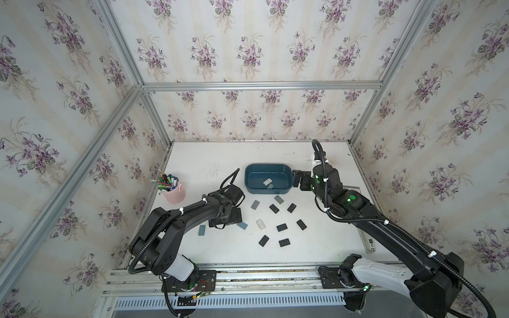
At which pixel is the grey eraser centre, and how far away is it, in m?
(255, 204), 0.948 m
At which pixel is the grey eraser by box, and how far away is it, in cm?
(278, 199), 96.4 cm
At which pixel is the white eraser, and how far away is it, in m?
(259, 222), 0.885 m
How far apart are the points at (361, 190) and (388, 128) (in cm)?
33.6
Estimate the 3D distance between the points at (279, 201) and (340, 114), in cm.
61.9
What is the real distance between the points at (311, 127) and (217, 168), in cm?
62.3
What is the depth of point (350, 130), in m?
1.212
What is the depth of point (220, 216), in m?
0.645
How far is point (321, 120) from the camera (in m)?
1.168
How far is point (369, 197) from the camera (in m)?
0.982
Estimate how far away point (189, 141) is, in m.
1.239
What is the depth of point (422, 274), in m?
0.414
